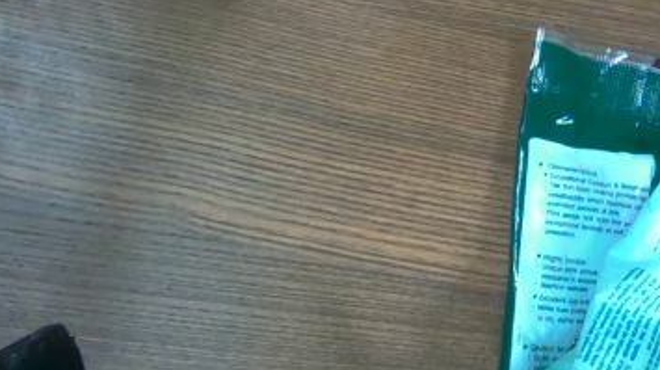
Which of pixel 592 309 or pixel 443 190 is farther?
pixel 443 190

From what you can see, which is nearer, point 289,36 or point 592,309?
point 592,309

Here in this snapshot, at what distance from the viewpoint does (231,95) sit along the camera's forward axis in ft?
0.78

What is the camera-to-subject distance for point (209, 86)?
23.6 centimetres

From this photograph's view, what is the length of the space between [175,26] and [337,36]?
62 mm

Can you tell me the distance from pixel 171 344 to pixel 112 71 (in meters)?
0.10

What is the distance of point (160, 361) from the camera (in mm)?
229

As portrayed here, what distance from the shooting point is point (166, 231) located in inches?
9.13

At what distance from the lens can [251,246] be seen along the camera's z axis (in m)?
0.23

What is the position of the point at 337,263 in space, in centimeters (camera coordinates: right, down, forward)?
(0.3, 2.9, 23.2)

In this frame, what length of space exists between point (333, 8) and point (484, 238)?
110 millimetres

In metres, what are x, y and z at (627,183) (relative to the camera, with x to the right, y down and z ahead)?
(0.117, -0.001, 0.226)

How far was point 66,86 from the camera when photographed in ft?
0.77

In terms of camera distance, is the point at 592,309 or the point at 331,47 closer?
the point at 592,309

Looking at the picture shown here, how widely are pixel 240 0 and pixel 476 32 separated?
9.6cm

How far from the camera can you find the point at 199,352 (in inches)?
9.03

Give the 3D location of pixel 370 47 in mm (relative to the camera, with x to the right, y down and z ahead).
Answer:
(17, -55, 239)

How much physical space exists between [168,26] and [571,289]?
184mm

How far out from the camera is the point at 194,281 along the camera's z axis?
0.23 m

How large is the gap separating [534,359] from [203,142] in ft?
0.48

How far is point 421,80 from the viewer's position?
0.782 feet
